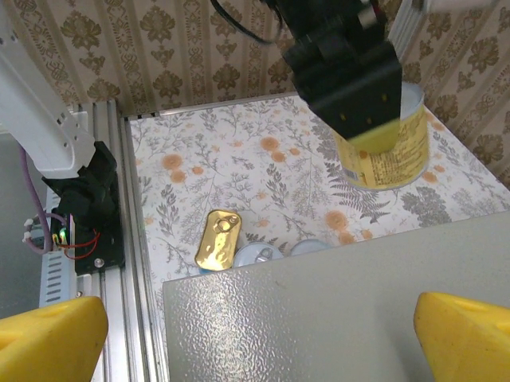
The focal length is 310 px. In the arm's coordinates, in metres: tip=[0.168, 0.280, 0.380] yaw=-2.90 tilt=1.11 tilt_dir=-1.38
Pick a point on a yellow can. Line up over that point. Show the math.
Yellow can: at (392, 169)
Spot straight below the gripper: (257, 324)
Offset right in the image ≈ 0.113 m
Offset up in the image ≈ 0.131 m
Image right, in the arm's axes = (cos(yaw), sin(yaw)) = (cos(-2.90), sin(-2.90)) = (-0.971, -0.239)
Image up, in the arm's axes = (-sin(yaw), cos(yaw)) = (0.239, -0.971)
Move = offset right × image right + offset up × image up = 0.113 × (-0.971, -0.239) + 0.131 × (0.239, -0.971) = (-0.078, -0.154) m
Goal = tip + move = (0.168, 0.280) + (-0.078, -0.154) = (0.090, 0.126) m
Distance to move = √((-0.078)² + (-0.154)²) = 0.173 m
Lined up before moving (within 0.02 m)? 0.173 ≥ 0.02, so no
